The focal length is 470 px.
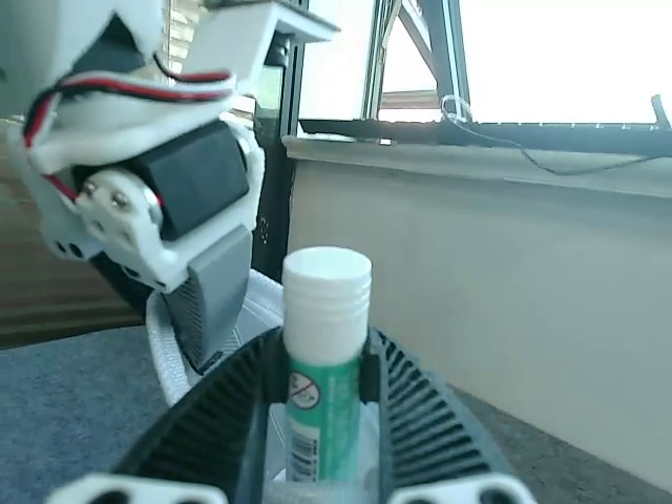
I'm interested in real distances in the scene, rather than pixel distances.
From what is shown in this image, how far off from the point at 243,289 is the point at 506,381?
41.7 centimetres

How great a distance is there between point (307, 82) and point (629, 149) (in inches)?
20.83

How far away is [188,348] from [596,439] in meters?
0.415

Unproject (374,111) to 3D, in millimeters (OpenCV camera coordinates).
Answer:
(47, -263, 887)

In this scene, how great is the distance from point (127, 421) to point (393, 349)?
0.378 m

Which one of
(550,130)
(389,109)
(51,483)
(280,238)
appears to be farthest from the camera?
(389,109)

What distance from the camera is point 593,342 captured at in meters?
0.438

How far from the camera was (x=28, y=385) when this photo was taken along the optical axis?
45.1 centimetres

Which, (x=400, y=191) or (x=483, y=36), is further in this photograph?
(x=483, y=36)

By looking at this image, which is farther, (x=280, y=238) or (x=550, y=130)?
(x=280, y=238)

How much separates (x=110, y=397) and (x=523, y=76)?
80.8 centimetres

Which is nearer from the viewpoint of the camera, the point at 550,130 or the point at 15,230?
the point at 550,130

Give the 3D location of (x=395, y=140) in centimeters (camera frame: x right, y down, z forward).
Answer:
(5.6, -13.6, 57.2)

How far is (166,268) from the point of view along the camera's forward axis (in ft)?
0.432

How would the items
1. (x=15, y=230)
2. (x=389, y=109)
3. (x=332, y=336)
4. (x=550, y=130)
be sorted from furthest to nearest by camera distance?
(x=389, y=109)
(x=15, y=230)
(x=550, y=130)
(x=332, y=336)

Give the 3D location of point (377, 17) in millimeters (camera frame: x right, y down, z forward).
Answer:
(52, -427, 864)

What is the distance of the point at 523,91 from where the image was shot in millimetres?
854

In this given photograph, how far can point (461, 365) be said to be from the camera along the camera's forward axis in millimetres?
545

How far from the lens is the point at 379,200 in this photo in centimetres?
62.8

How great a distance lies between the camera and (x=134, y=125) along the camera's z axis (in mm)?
120

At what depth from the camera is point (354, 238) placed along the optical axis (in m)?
0.667

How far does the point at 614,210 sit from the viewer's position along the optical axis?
0.419 metres

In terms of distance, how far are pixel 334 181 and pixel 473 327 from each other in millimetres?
295
